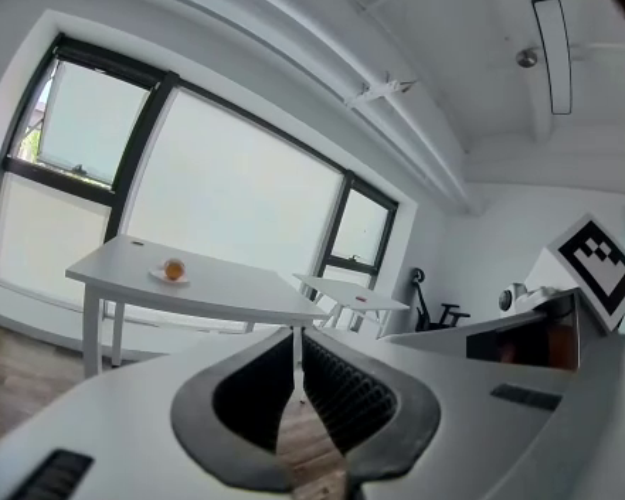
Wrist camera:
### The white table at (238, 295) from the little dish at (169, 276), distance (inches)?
It comes to 9.7 in.

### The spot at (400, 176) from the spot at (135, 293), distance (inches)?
It comes to 85.4 in.

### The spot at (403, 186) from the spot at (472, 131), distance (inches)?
It comes to 69.0 in.

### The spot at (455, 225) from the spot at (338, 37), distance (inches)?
It comes to 109.5 in.

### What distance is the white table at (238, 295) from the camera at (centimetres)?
The depth is 74.2 cm.

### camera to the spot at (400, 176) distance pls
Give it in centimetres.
195.2 cm from the camera.

